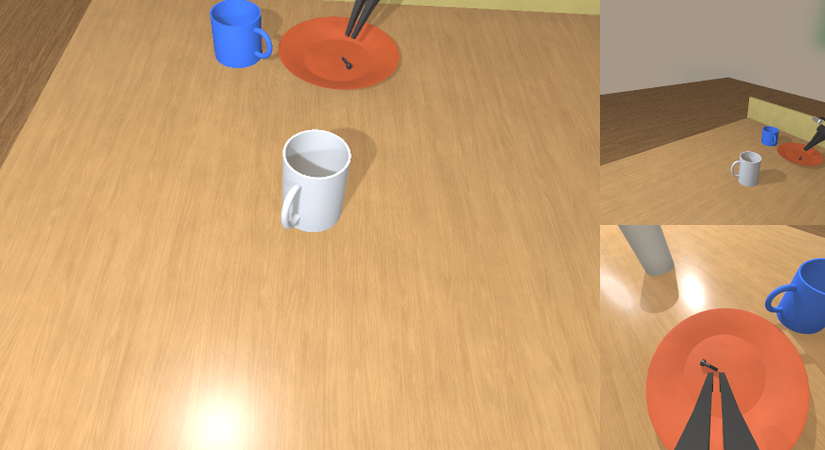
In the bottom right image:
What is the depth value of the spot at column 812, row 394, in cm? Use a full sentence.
Looking through the camera, the spot at column 812, row 394 is about 16.5 cm away.
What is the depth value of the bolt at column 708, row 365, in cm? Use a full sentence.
Looking through the camera, the bolt at column 708, row 365 is about 18.6 cm away.
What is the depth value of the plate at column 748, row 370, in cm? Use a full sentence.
Looking through the camera, the plate at column 748, row 370 is about 18.5 cm away.
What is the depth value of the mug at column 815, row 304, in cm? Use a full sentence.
Looking through the camera, the mug at column 815, row 304 is about 16.0 cm away.
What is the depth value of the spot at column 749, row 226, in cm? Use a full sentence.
Looking through the camera, the spot at column 749, row 226 is about 44.9 cm away.
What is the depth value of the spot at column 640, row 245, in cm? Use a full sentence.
Looking through the camera, the spot at column 640, row 245 is about 27.5 cm away.
